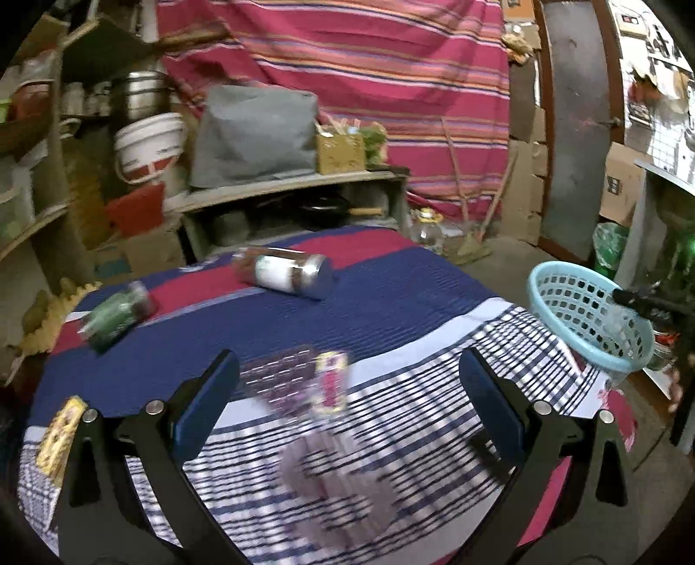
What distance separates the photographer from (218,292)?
378mm

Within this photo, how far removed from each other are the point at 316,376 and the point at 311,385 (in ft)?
0.038

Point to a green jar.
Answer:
(115, 314)

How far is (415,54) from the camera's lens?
3.165 ft

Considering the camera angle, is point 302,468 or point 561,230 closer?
point 302,468

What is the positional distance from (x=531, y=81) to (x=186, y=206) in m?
1.998

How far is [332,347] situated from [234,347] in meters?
0.113

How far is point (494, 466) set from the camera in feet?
0.475

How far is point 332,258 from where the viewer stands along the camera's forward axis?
429 mm

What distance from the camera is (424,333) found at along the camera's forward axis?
0.924ft

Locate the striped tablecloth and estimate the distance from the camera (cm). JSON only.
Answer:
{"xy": [391, 313], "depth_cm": 31.5}

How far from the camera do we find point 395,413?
20.2 cm

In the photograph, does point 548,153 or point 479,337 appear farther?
point 548,153

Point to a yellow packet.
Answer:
[61, 430]

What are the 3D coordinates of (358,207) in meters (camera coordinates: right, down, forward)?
(0.042, -0.267, 1.003)

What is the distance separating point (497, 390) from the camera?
0.246ft

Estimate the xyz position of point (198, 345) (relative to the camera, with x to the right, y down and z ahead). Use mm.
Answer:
(-182, 83, 284)

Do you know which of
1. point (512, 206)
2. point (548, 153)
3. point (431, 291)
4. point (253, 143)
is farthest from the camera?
point (512, 206)

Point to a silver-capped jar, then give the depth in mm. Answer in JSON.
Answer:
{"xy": [284, 272], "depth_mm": 338}

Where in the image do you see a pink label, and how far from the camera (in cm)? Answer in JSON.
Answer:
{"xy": [330, 382], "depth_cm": 23.0}

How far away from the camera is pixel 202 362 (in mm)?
261

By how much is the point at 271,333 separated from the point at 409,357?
158 millimetres
